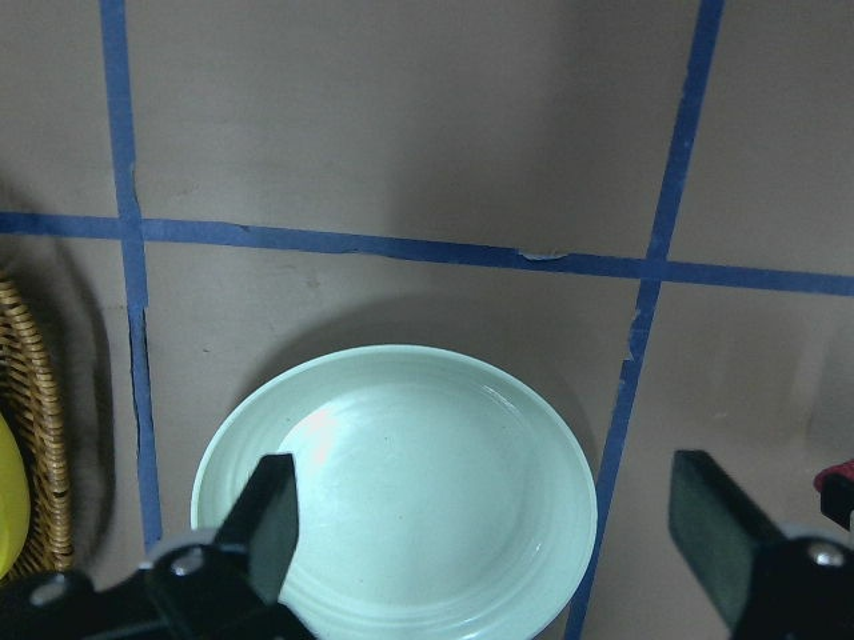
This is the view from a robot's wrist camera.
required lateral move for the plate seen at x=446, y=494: Left.
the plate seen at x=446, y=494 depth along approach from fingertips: 5.8 inches.
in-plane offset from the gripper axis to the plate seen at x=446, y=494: Left: 0.4 inches, down: 3.3 inches.
